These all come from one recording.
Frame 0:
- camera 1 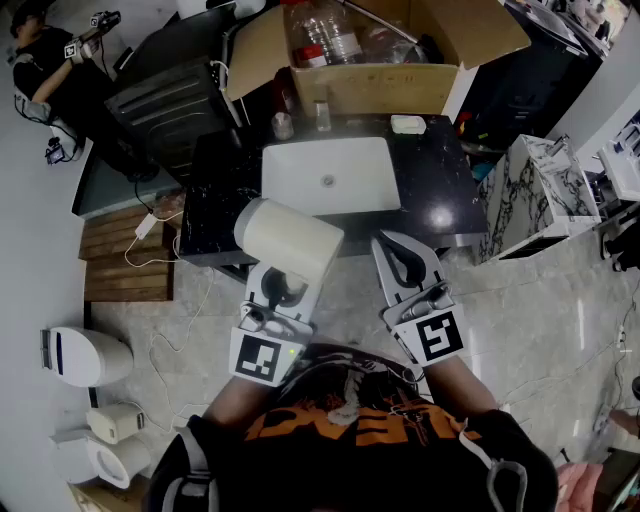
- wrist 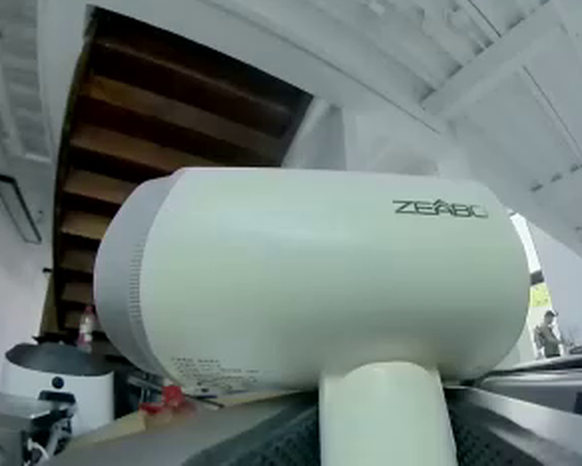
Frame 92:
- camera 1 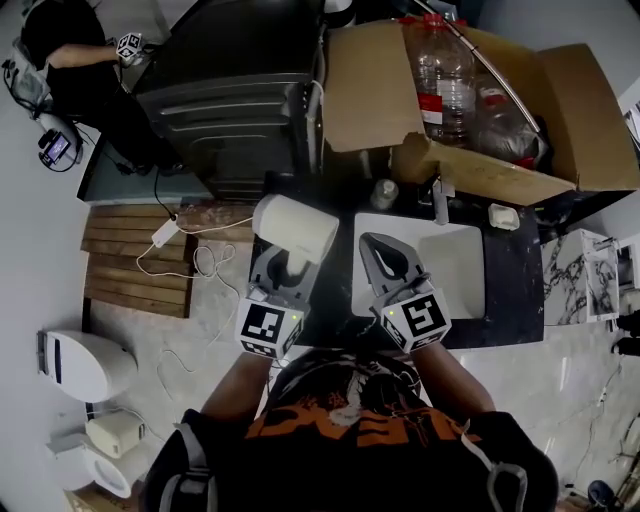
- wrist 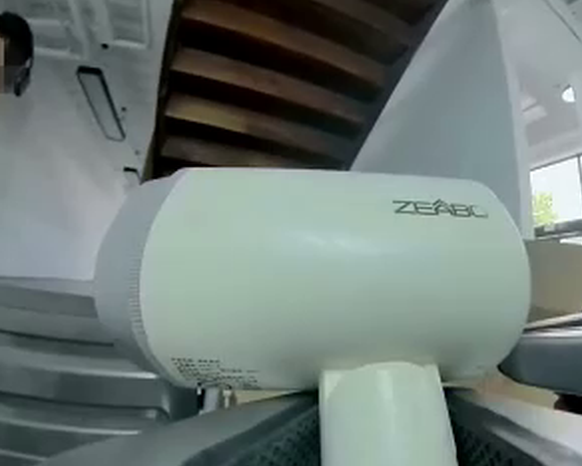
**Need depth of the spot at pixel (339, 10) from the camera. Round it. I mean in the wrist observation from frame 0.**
1.3m

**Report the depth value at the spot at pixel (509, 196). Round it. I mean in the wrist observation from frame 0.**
2.1m

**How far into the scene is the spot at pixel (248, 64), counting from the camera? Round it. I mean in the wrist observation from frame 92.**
1.6m

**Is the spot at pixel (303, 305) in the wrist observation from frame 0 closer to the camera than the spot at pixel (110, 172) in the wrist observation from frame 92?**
yes

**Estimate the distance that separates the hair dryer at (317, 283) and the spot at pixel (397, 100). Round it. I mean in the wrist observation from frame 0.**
1.7m

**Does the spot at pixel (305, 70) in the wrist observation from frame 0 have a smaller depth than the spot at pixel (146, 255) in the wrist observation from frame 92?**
no

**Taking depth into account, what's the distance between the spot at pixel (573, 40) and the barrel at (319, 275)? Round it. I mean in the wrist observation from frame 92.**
2.1m

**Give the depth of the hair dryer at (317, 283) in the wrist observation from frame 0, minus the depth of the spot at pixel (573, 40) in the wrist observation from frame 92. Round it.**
-0.9m

